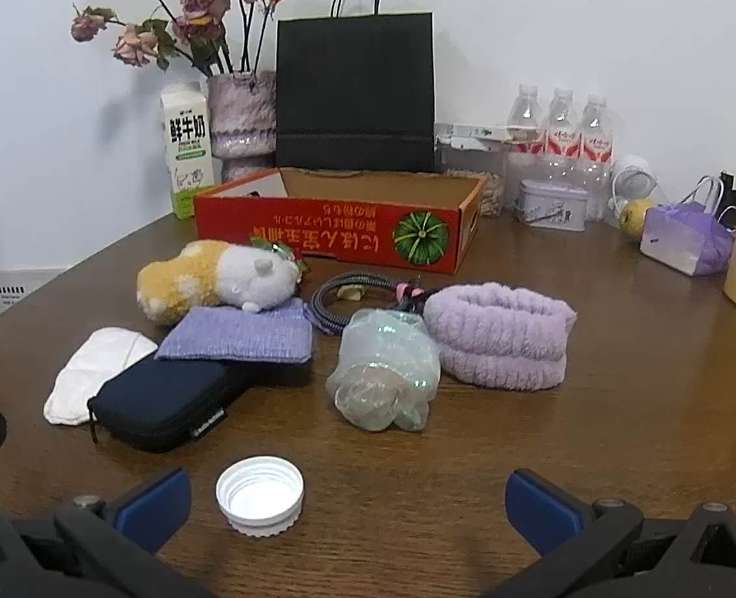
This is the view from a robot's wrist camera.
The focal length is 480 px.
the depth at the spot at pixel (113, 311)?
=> ~17.1 inches.
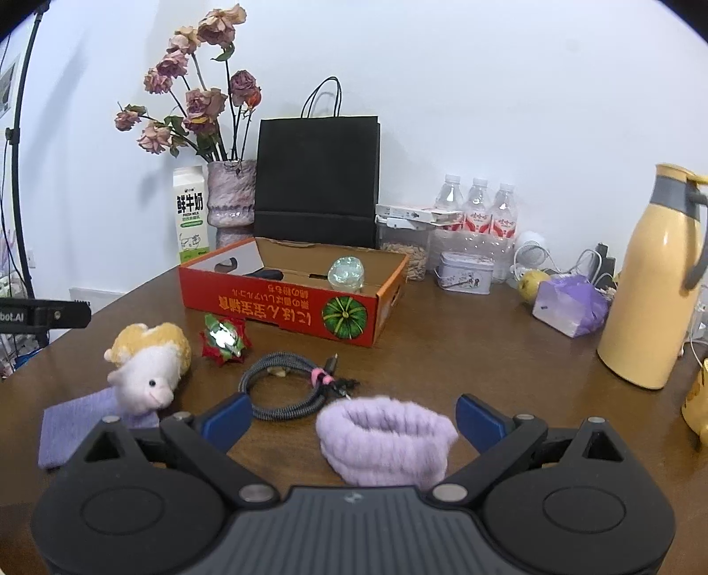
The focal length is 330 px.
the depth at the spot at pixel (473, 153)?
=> ~24.9 inches.
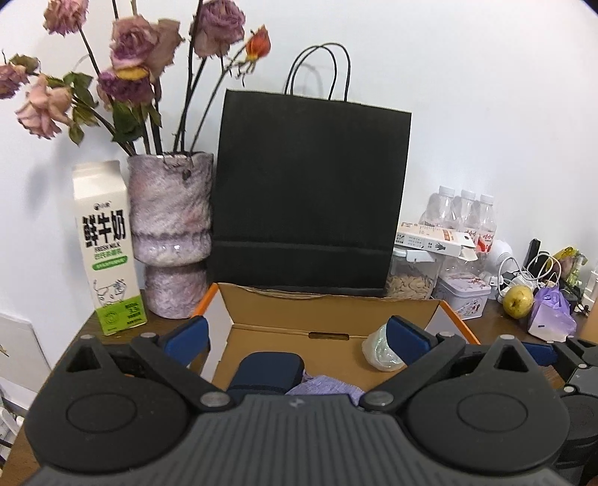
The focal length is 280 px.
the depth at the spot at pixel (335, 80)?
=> ~16.1 inches.
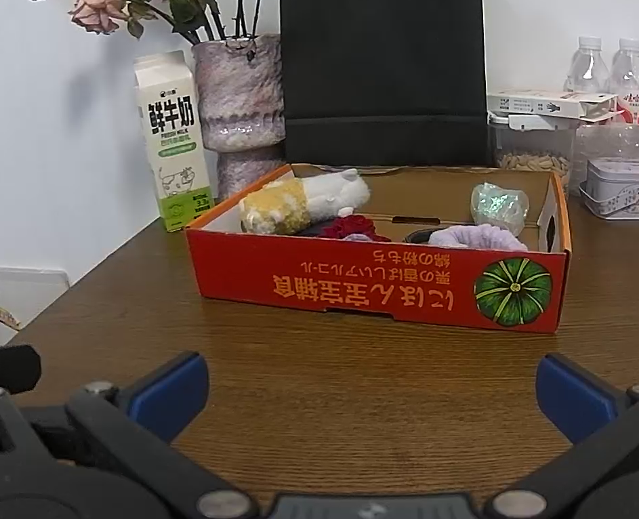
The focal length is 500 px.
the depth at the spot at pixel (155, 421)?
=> ~4.0 inches.
